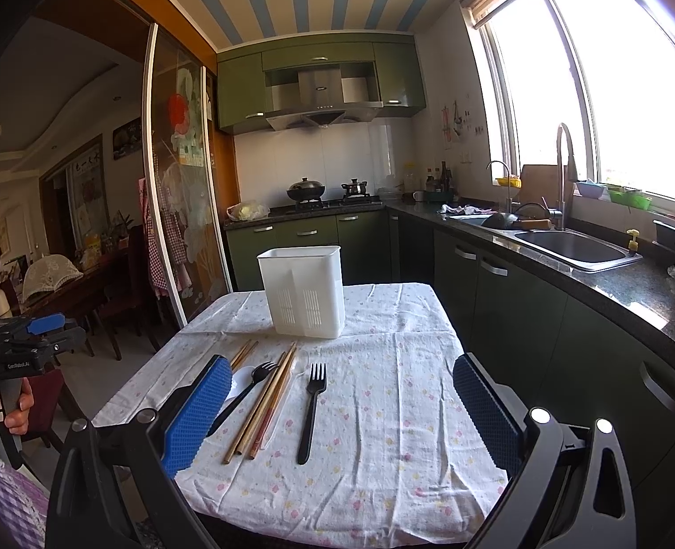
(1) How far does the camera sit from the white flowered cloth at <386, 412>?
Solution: 30.7 centimeters
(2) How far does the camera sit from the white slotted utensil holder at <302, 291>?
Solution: 46.8 centimeters
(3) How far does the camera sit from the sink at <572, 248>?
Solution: 74.1 centimeters
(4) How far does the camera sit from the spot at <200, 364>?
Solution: 43.3 centimeters
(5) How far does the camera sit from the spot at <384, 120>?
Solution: 233.3 centimeters
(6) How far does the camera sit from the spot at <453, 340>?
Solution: 43.0 centimeters
